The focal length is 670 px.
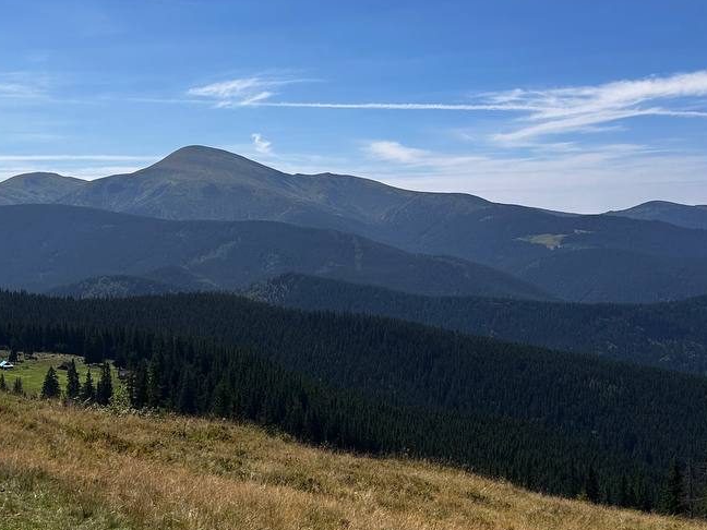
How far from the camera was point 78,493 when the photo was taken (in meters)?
15.1

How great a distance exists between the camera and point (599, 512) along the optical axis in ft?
90.5

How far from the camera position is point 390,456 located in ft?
118

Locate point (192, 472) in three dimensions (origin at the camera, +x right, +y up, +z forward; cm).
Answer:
(-485, -609, 2053)

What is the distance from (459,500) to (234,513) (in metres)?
11.1

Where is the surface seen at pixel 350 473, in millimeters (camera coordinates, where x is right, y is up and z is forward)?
(-201, -7462, 25376)

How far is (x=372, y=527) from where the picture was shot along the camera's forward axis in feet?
53.7

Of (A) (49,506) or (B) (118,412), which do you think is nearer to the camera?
(A) (49,506)

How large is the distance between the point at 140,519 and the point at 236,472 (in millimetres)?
9123

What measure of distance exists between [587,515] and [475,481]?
5.21 m

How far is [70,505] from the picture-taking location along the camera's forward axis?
1427cm

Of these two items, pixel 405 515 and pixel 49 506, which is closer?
pixel 49 506

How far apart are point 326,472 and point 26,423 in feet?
36.3

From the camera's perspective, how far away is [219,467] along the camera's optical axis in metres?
23.1

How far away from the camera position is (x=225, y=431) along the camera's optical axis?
30.5 m

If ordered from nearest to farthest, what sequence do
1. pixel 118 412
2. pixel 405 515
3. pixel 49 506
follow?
pixel 49 506 → pixel 405 515 → pixel 118 412

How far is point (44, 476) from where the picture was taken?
16281 millimetres

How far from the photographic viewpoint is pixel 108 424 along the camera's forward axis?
1066 inches

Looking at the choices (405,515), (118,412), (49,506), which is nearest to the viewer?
(49,506)

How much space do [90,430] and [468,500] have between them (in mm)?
13883

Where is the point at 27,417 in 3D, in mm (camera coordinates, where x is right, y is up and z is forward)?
(-12614, -5788, 26063)

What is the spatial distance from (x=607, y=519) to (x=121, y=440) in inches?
683
